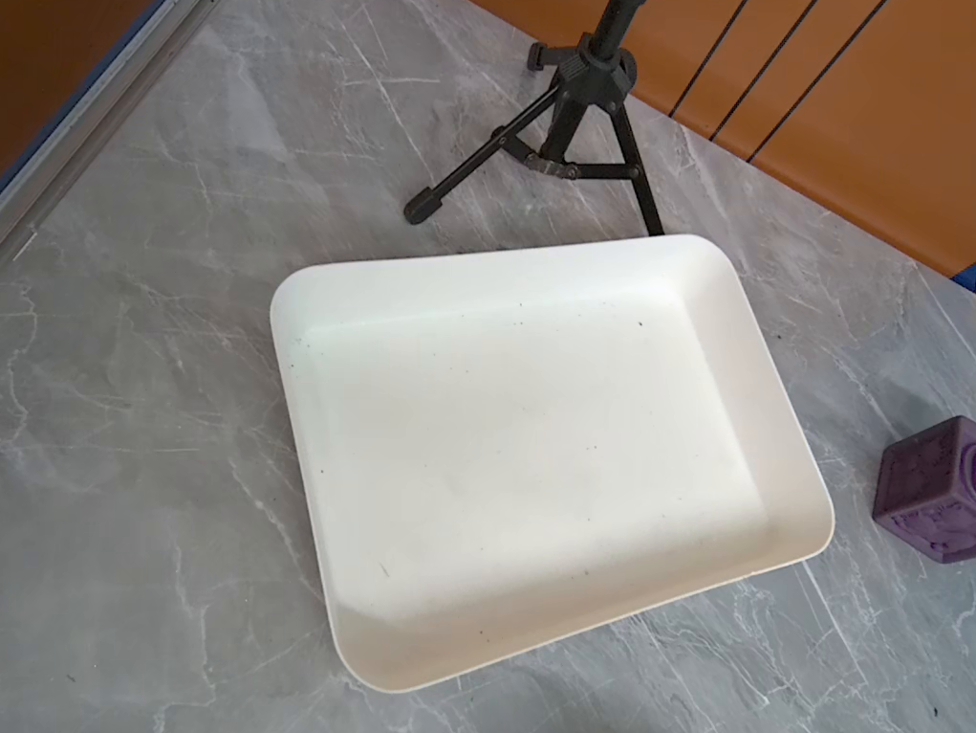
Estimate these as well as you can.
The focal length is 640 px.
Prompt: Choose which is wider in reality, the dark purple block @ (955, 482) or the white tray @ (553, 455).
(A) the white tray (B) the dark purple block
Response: (A)

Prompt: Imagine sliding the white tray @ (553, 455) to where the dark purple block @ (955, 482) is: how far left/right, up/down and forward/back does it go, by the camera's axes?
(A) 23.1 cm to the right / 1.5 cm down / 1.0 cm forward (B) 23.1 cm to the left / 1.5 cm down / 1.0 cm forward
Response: (A)

